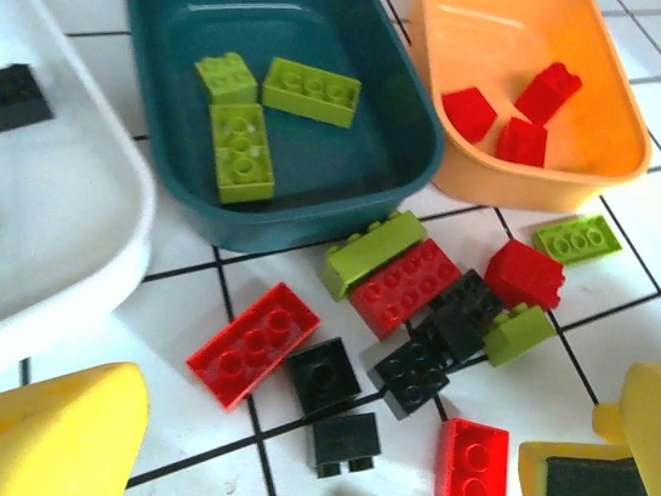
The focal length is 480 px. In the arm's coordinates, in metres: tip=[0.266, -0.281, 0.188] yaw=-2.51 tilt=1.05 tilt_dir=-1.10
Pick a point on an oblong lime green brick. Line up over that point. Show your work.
Oblong lime green brick: at (228, 79)
Spot straight below the gripper: (283, 465)
Error right in the image ~ -0.066 m
Error up in the image ~ 0.229 m
Image right, in the arm's axes = (cos(yaw), sin(yaw)) = (cos(-2.51), sin(-2.51)) = (-0.807, -0.590)
Image up, in the arm's axes = (-sin(yaw), cos(yaw)) = (0.590, -0.807)
Move = error right * image right + error up * image up = -0.066 * (-0.807, -0.590) + 0.229 * (0.590, -0.807) = (0.188, -0.146) m
New position = tip + move = (0.266, -0.281) + (0.188, -0.146) = (0.454, -0.427) m
Length of the move = sqrt(0.188**2 + (-0.146)**2) = 0.238 m
Lined up already (within 0.02 m)? 0.238 >= 0.02, so no
